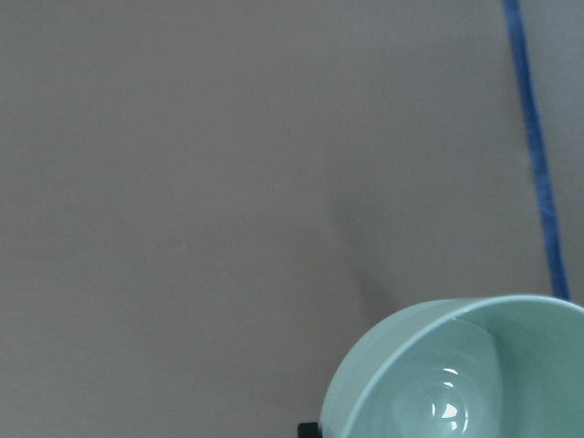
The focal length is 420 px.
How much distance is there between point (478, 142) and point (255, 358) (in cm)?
15.0

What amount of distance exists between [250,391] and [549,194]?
177 mm

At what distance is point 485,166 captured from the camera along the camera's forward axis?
21.0cm

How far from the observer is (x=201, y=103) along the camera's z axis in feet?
0.633

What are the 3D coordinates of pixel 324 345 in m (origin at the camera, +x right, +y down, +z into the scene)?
(0.015, 0.058, 0.200)

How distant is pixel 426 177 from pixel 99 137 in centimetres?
15.3

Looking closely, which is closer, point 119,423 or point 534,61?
point 119,423

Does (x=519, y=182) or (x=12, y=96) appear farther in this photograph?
(x=519, y=182)

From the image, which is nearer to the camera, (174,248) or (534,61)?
(174,248)

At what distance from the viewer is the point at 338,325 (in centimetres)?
20.1

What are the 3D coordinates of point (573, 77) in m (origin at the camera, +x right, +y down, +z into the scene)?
(0.143, -0.074, 0.215)

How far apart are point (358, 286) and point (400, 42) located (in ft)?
0.389

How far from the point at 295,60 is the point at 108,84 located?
8.5 centimetres

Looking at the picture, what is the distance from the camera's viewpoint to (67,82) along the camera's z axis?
0.186m

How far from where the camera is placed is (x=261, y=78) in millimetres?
196

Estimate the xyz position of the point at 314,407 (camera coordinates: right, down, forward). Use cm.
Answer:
(1.0, 8.8, 20.0)

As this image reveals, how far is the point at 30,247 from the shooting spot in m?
0.185

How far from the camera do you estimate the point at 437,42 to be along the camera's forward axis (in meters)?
0.206

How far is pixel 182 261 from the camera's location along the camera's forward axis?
19.3 centimetres

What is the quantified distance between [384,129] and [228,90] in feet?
0.248

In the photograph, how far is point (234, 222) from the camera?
0.196 metres
